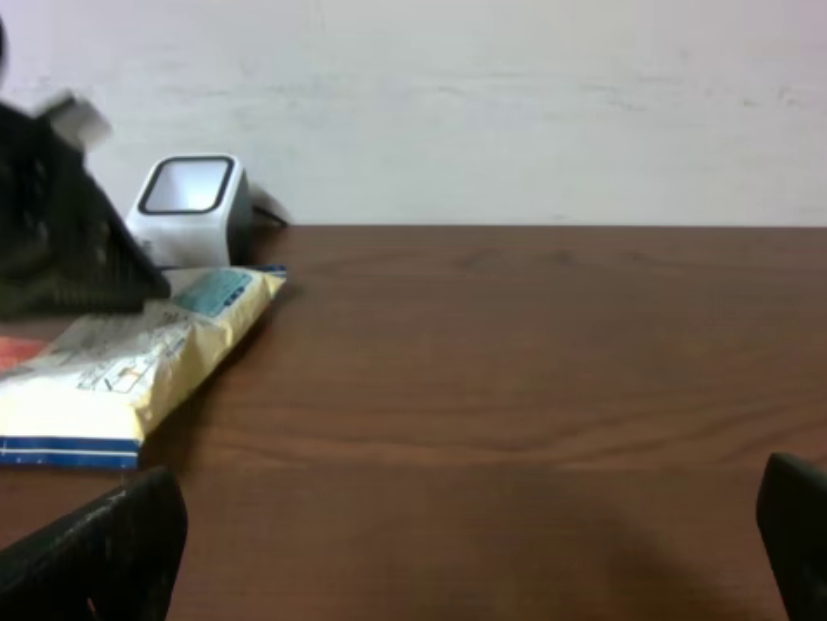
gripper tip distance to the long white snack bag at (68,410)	0.30 metres.
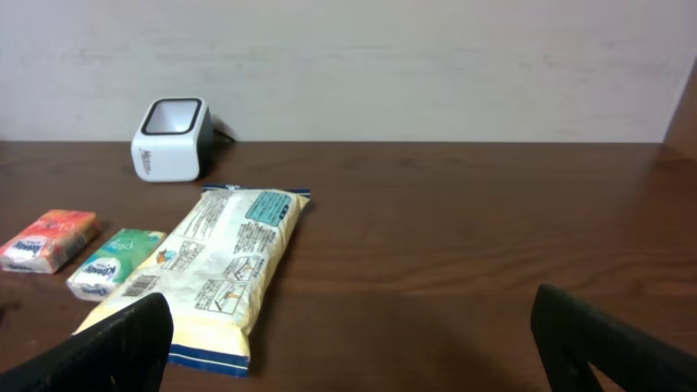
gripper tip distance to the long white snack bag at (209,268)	0.23 metres.
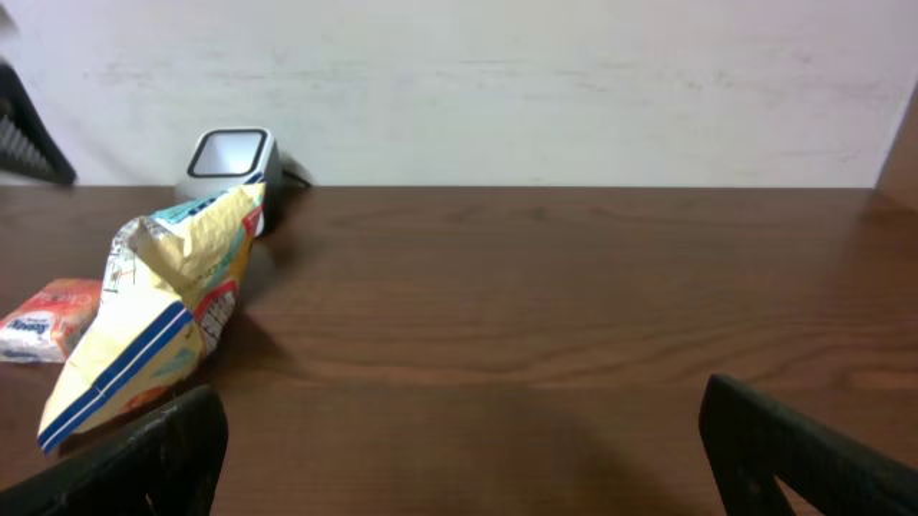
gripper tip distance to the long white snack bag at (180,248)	0.29 metres.
